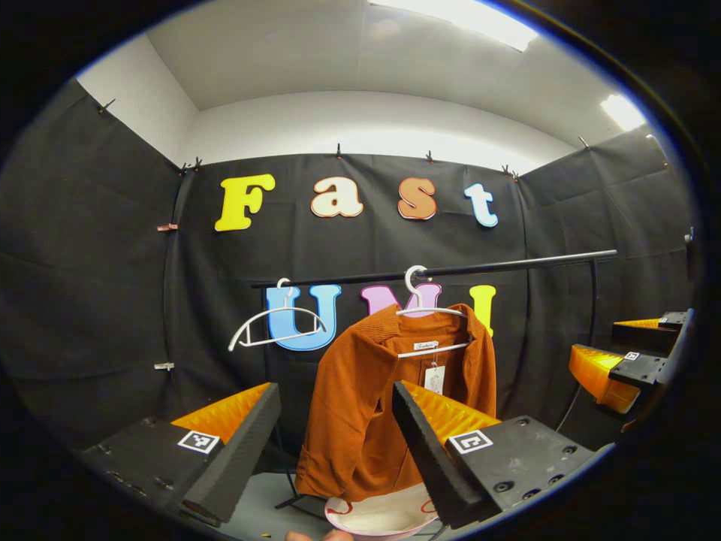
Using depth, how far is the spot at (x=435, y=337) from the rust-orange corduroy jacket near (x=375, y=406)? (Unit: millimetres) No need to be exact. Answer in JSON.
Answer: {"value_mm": 206}
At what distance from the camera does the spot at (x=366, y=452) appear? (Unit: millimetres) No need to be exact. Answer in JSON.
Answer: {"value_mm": 409}
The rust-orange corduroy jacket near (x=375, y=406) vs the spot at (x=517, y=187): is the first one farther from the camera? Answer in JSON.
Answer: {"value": false}
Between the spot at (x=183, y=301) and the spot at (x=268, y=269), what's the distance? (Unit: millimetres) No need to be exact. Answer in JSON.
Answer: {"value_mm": 445}
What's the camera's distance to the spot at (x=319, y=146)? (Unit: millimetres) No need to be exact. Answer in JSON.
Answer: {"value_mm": 1165}
